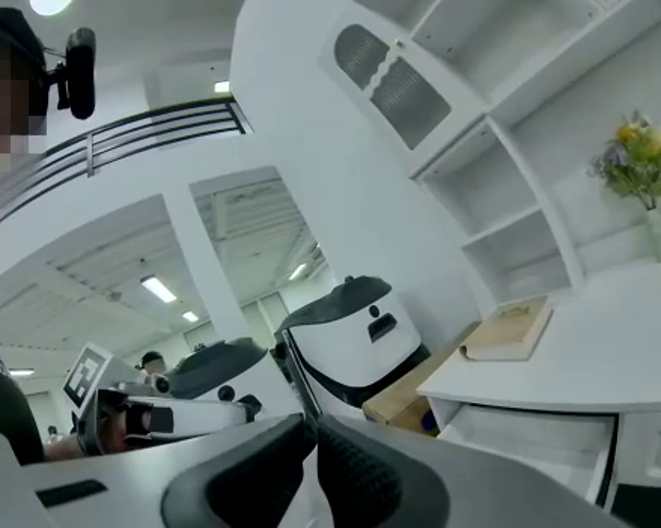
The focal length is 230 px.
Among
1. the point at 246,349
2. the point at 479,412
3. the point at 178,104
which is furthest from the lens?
the point at 178,104

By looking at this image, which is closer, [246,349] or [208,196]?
[246,349]

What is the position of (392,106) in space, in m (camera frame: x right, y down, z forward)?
(0.211, -0.531, 0.697)

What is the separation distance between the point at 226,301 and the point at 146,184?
1206 millimetres

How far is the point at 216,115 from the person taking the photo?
7.548 ft

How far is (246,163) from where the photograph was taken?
6.420 feet

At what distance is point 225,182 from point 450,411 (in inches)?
86.29

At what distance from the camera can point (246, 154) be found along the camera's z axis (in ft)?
6.548

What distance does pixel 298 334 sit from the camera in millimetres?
975

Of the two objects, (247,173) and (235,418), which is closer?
(235,418)

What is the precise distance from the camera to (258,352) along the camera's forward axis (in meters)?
0.764

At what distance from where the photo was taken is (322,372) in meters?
0.903

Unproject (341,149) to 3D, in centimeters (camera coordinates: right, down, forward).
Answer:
(7.3, -71.8, 138.4)

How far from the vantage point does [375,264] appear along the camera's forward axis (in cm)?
144.7

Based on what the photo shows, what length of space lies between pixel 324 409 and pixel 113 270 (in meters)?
3.051

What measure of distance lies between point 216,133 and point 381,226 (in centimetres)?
216.5

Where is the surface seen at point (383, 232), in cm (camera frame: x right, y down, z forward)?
(30.5, -18.6, 132.1)

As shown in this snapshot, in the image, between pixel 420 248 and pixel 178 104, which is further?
pixel 178 104

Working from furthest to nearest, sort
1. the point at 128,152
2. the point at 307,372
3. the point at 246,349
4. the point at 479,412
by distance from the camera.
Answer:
1. the point at 128,152
2. the point at 307,372
3. the point at 246,349
4. the point at 479,412

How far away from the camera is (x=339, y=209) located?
1.586 meters

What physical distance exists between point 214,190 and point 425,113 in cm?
183.6

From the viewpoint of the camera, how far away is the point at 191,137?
2072 mm

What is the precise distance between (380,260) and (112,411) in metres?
1.392
